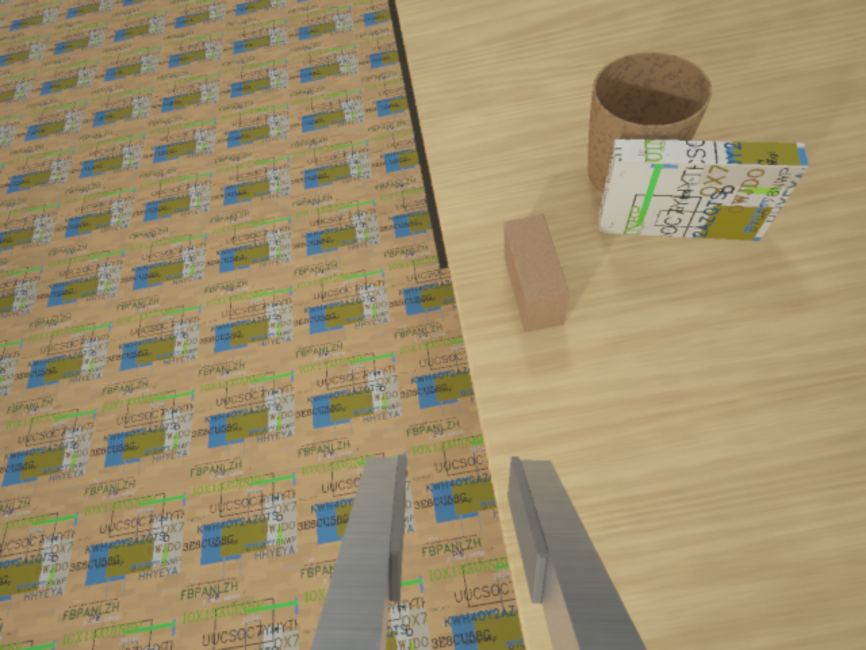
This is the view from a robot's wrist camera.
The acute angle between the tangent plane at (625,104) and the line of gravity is 5°.
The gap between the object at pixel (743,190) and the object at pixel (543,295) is 4.5 cm.
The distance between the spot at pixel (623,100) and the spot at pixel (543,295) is 18.6 cm.
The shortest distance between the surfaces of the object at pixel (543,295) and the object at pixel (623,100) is 6.8 cm.
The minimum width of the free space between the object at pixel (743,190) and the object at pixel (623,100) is 0.8 cm.
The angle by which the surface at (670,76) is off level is 87°.
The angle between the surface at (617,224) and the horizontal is 90°.
